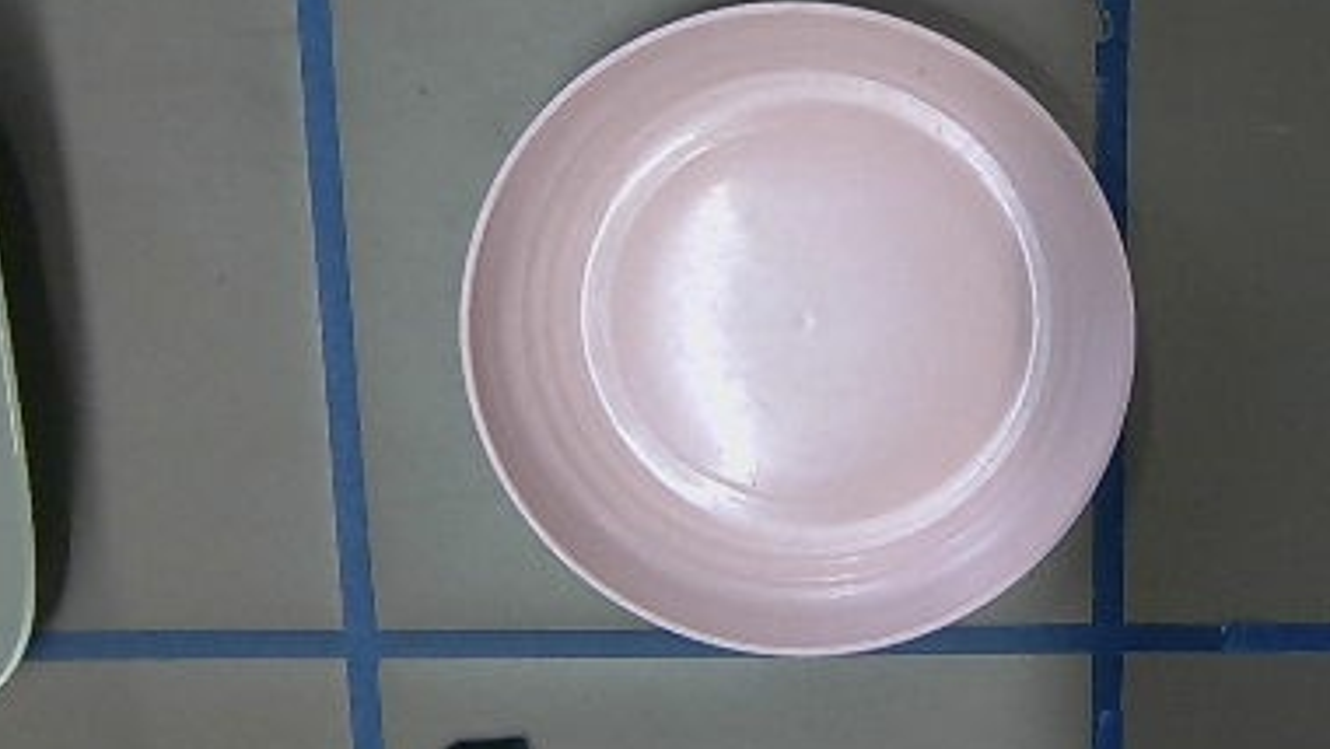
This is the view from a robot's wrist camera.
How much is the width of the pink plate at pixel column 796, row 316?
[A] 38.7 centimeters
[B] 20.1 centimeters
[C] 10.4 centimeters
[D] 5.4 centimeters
B
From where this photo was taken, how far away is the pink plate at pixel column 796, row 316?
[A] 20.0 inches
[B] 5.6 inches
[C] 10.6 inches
A
